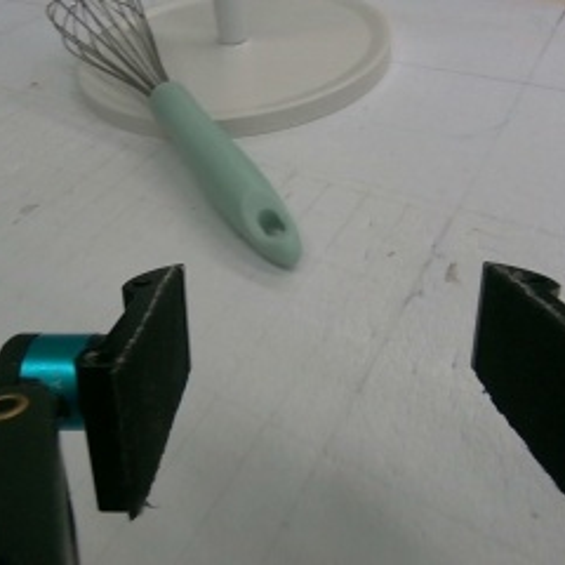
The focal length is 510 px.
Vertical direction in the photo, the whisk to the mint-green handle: down.
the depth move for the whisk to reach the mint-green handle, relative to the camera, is closer
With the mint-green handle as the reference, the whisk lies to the left in the picture.
